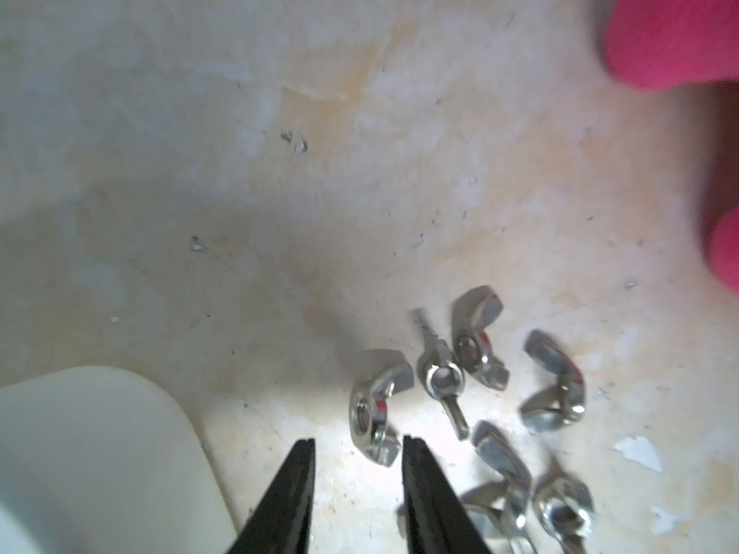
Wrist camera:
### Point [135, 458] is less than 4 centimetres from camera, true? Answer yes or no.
No.

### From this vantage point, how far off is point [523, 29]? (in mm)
Close to 110 millimetres.

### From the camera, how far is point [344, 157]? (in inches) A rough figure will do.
Depth: 5 inches.

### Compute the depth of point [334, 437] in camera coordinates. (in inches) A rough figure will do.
Its depth is about 5 inches.

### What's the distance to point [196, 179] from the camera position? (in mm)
Looks like 119 millimetres.

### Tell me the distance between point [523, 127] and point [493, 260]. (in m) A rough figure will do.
Approximately 0.05 metres.

